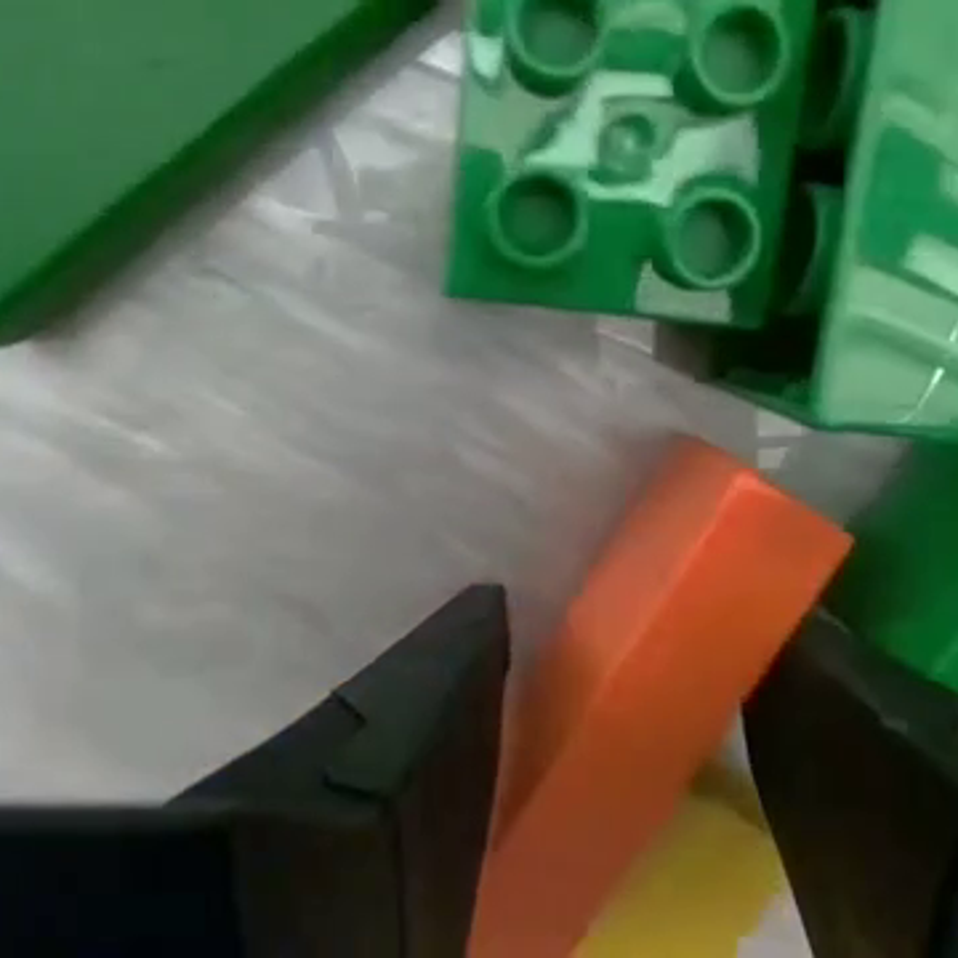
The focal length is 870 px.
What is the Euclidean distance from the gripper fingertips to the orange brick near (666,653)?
About 2.1 cm.
